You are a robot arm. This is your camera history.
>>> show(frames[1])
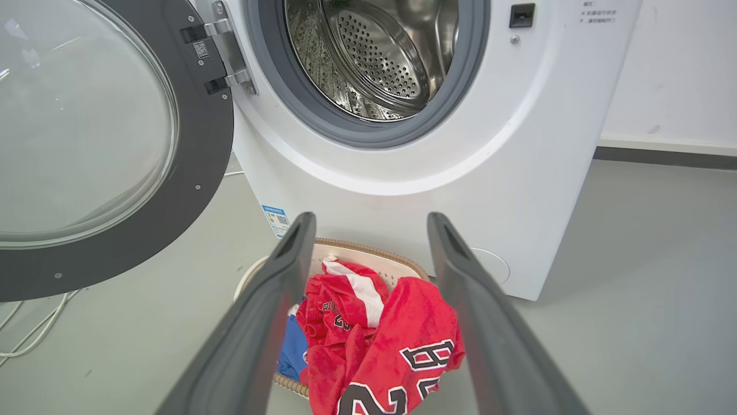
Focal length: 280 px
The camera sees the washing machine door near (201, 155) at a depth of 469 mm.
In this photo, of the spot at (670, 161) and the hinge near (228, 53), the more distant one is the spot at (670, 161).
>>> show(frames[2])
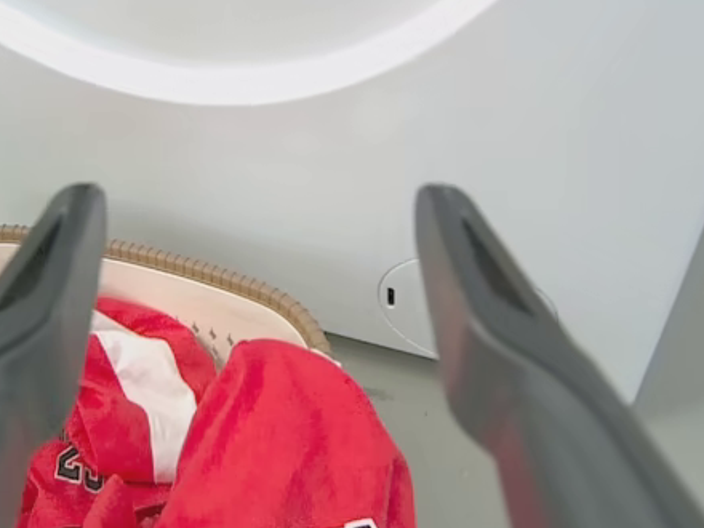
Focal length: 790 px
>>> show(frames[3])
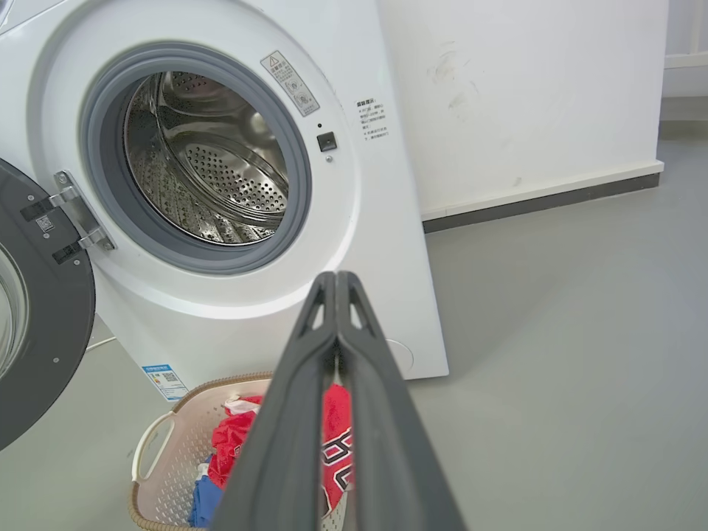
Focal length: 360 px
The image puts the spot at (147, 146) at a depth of 780 mm.
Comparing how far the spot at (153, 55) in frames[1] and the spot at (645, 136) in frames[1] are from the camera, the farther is the spot at (645, 136) in frames[1].
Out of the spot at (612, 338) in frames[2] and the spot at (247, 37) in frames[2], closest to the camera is the spot at (247, 37) in frames[2].
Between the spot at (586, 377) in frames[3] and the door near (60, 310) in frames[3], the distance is 861 mm.
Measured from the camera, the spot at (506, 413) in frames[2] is 85 mm away.
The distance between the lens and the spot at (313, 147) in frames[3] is 475 mm.
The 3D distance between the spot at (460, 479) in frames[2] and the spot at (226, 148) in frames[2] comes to 274 mm.
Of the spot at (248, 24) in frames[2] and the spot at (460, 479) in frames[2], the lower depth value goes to the spot at (248, 24) in frames[2].
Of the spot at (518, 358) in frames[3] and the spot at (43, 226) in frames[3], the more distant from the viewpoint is the spot at (518, 358) in frames[3].
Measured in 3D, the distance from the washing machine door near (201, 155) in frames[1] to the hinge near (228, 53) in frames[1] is 171 mm.
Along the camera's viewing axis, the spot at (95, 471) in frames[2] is 462 mm out.
